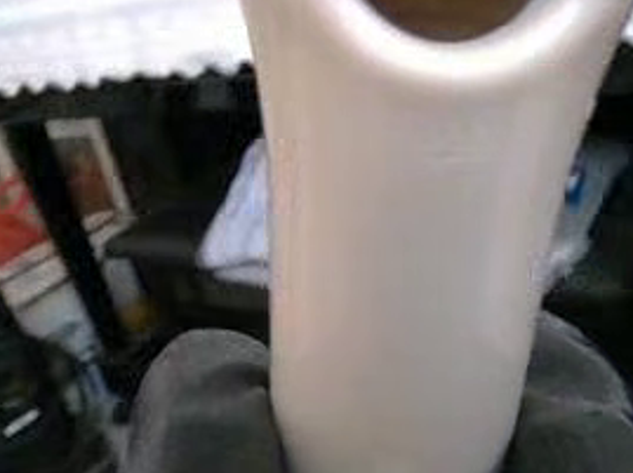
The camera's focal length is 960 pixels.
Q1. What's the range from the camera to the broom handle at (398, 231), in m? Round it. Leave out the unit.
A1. 0.07

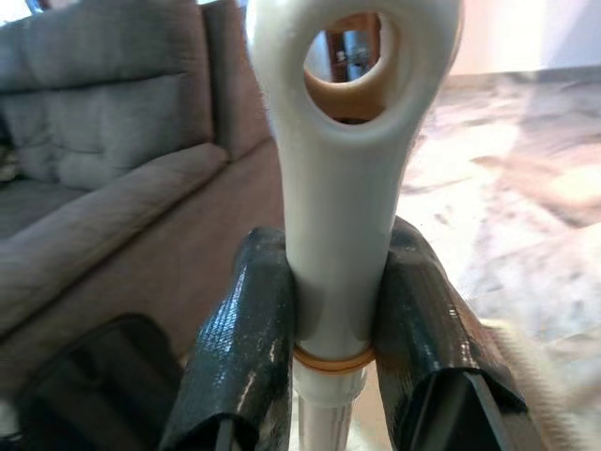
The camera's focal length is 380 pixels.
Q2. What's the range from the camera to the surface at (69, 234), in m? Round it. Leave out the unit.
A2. 0.77

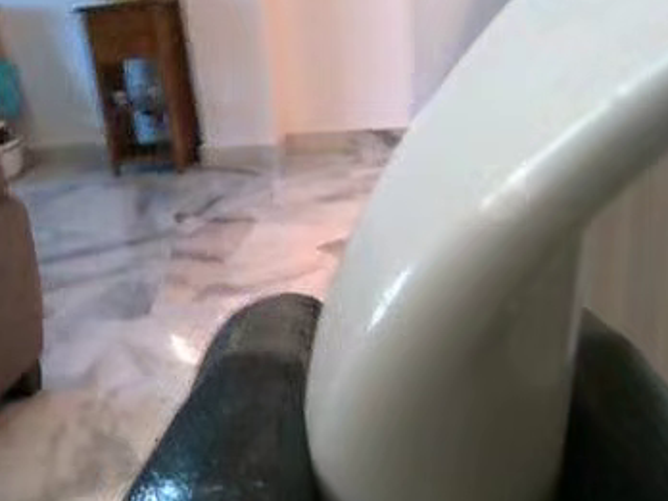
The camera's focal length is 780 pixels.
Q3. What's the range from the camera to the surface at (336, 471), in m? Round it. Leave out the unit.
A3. 0.06

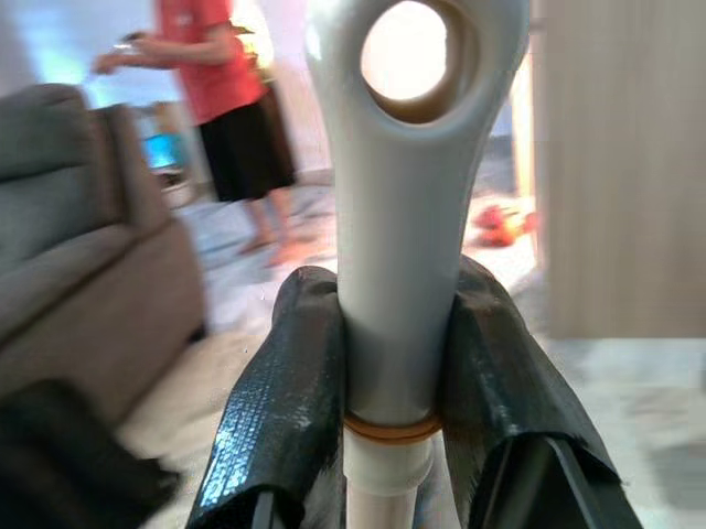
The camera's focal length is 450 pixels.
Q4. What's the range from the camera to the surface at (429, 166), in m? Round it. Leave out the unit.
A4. 0.06

